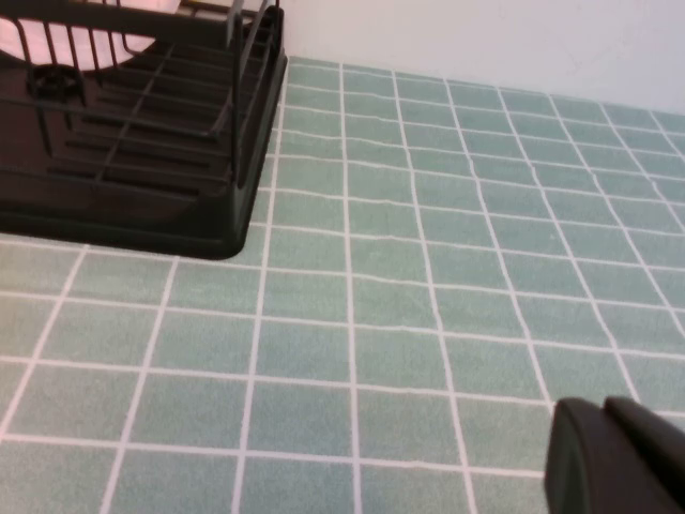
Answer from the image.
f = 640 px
Q: The rack seen at (139, 161) — depth?
A: Approx. 378 millimetres.
Q: Pixel (599, 206) — depth?
A: Approx. 447 millimetres.
Q: Pixel (350, 235) — depth?
A: Approx. 382 millimetres.
Q: Pixel (455, 253) — depth?
A: Approx. 385 millimetres.
Q: Pixel (20, 424) — depth?
A: Approx. 260 millimetres.
Q: Pixel (324, 30) — depth?
A: Approx. 539 millimetres.
Q: Tell me how far into the scene pixel (573, 51) sits, measured from the camera.
A: Approx. 547 millimetres.
Q: Between the rack seen at (139, 161) and pixel (599, 206), what's the distance?
A: Approx. 304 millimetres.
